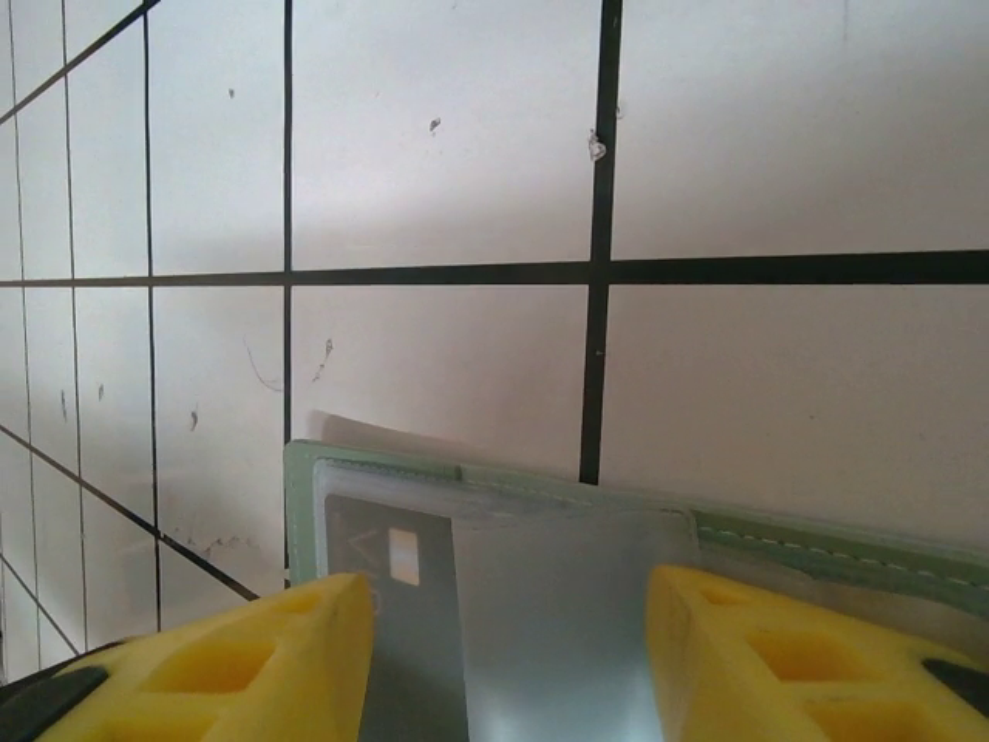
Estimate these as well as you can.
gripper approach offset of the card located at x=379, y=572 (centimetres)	3
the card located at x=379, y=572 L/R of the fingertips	left
